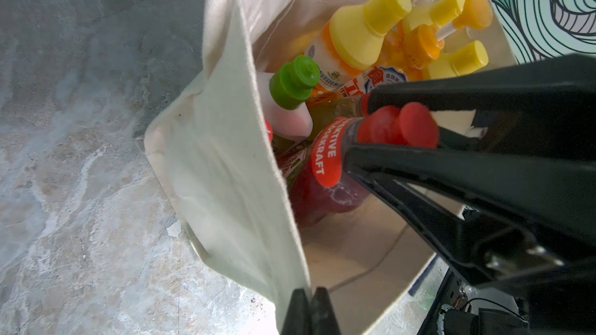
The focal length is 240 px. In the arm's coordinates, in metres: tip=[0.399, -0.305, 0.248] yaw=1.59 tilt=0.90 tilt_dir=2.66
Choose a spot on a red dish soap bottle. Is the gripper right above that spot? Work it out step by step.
Red dish soap bottle: pixel (325, 197)
Where the gripper would land: (284, 287)
Error right in the image ≈ 0.045 m
Error up in the image ≈ 0.045 m
Image right, in the arm's axes = (cos(yaw), sin(yaw)) = (cos(1.59), sin(1.59)) = (-0.019, 1.000)
Image up, in the arm's axes = (-sin(yaw), cos(yaw)) = (-1.000, -0.019)
Move = error right · image right + error up · image up = 0.045 · (-0.019, 1.000) + 0.045 · (-1.000, -0.019) = (-0.046, 0.044) m
New position = tip + move = (0.399, -0.305) + (-0.046, 0.044) = (0.353, -0.261) m
Length of the move = √((-0.046)² + 0.044²) = 0.064 m
Lined up (within 0.02 m)? 0.064 ≥ 0.02, so no
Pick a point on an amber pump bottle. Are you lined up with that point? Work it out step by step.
Amber pump bottle: pixel (424, 41)
Where the gripper would land: (284, 287)
Error right in the image ≈ 0.148 m
Error up in the image ≈ 0.194 m
Image right, in the arm's axes = (cos(yaw), sin(yaw)) = (cos(1.59), sin(1.59)) = (-0.019, 1.000)
Image up, in the arm's axes = (-sin(yaw), cos(yaw)) = (-1.000, -0.019)
Move = error right · image right + error up · image up = 0.148 · (-0.019, 1.000) + 0.194 · (-1.000, -0.019) = (-0.197, 0.144) m
New position = tip + move = (0.399, -0.305) + (-0.197, 0.144) = (0.202, -0.161) m
Length of the move = √((-0.197)² + 0.144²) = 0.244 m
Lined up (within 0.02 m)? 0.244 ≥ 0.02, so no
